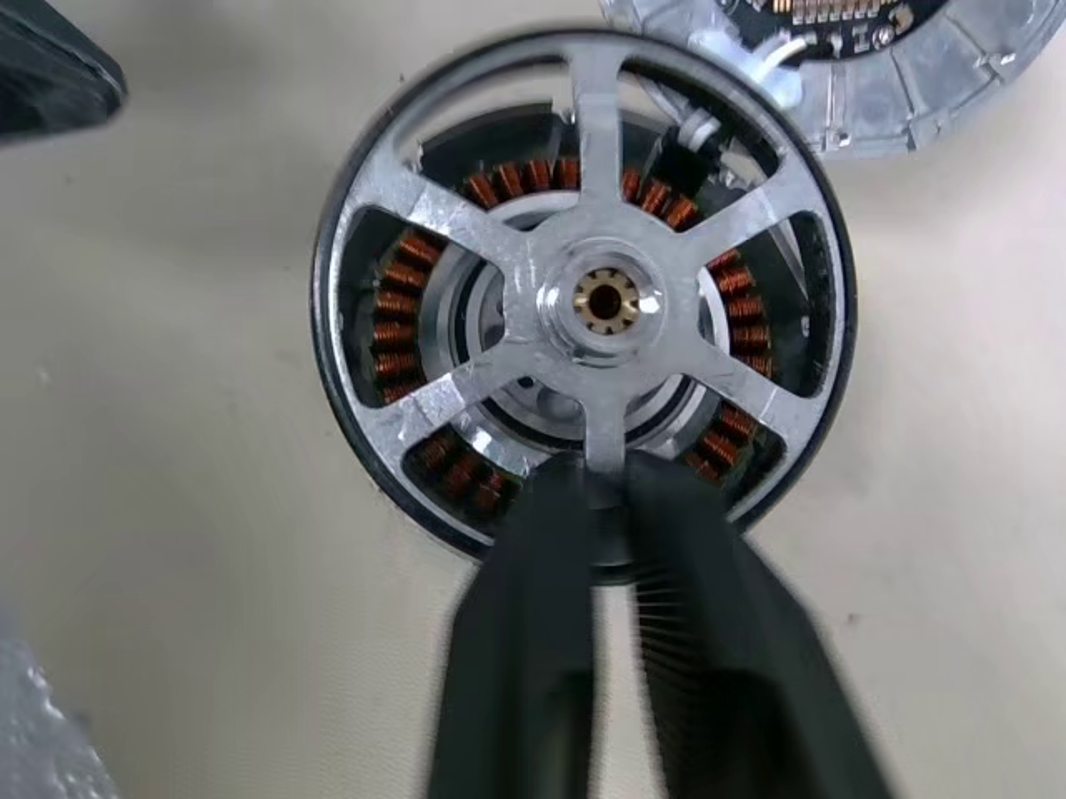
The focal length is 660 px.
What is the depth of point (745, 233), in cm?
9.3
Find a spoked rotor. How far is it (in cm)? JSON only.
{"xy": [545, 267], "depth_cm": 8.9}
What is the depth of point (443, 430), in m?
0.108
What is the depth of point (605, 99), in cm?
9.0
